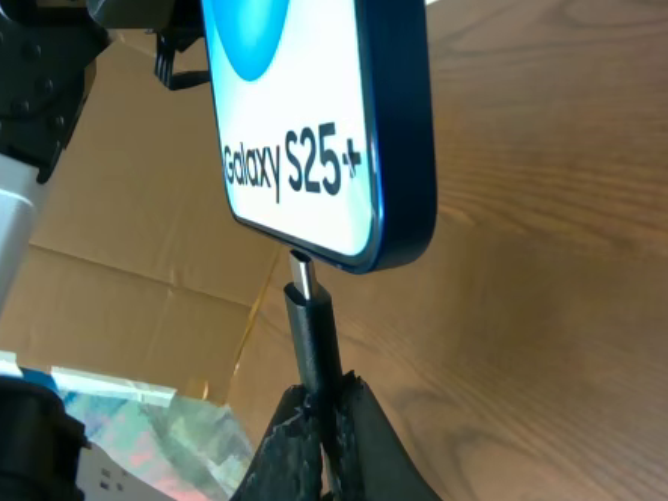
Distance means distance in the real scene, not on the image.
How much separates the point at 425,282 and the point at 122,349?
65.2cm

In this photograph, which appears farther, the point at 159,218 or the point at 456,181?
the point at 159,218

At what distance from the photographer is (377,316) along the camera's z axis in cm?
64.9

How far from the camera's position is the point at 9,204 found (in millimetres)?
220

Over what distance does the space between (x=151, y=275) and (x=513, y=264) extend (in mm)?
699

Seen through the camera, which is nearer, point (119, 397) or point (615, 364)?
point (615, 364)

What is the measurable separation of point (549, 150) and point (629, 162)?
0.287ft

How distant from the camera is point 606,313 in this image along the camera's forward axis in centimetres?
39.3

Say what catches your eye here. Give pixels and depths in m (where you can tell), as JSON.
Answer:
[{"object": "plug", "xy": [317, 328], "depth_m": 0.085}, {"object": "phone", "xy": [305, 109]}]

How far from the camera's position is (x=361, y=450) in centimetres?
6.9

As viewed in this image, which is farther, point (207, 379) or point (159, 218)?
point (207, 379)

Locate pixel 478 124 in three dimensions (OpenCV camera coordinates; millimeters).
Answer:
(175, -153, 599)

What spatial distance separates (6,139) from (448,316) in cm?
44.3

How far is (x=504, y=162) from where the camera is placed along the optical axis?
54.0cm

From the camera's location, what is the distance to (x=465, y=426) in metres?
0.473

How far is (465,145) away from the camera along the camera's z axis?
1.996ft

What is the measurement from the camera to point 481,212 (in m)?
0.546

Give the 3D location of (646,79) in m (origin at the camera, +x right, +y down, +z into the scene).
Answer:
(0.270, -0.148, 0.428)
